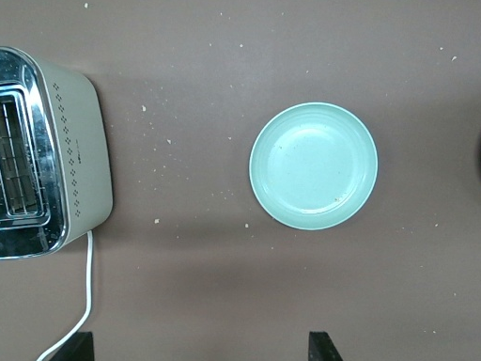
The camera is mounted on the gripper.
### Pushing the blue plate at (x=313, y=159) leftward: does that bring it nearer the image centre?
Yes.

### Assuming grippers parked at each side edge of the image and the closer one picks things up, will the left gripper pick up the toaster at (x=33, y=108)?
Yes.

